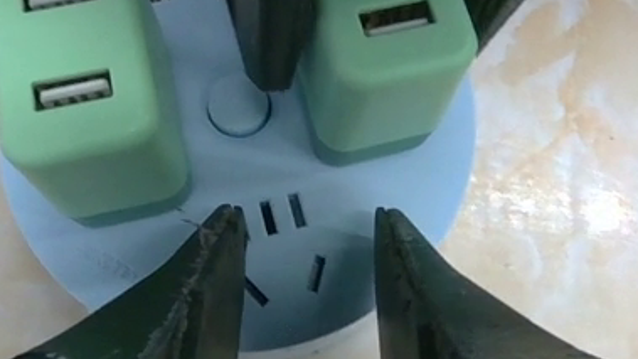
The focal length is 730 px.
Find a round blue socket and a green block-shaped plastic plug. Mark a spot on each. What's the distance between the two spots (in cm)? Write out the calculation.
Round blue socket: pixel (239, 105), depth ≈ 16.2 cm
Green block-shaped plastic plug: pixel (90, 128), depth ≈ 11.3 cm
Gap across the image ≈ 1.9 cm
Depth gap = 16.2 - 11.3 = 4.9 cm
Straight-line distance = √(gap across the image² + depth gap²) = √(1.9² + 4.9²) = 5.3 cm
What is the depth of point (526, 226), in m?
0.187
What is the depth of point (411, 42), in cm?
11.9
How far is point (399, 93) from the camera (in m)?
0.124
